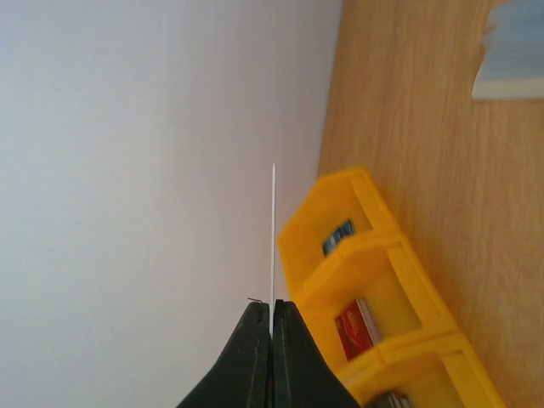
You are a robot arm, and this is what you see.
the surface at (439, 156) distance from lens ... 15.3 inches.
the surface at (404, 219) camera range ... 16.5 inches.
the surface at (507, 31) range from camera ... 13.2 inches.
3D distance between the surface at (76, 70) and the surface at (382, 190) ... 17.7 inches.
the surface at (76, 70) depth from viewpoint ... 17.5 inches.
